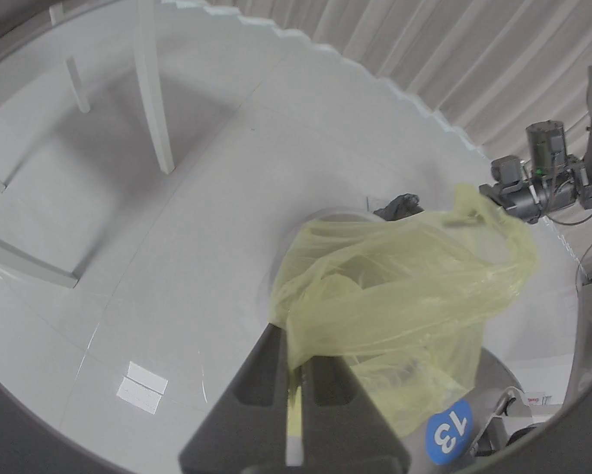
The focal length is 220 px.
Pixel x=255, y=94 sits 66 cm from the camera.
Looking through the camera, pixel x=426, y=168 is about 84 cm away.
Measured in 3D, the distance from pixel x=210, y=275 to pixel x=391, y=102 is 112 cm.
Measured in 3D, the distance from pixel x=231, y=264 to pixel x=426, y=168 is 85 cm.
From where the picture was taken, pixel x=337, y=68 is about 92 cm away.
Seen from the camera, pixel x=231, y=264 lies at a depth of 47 cm.
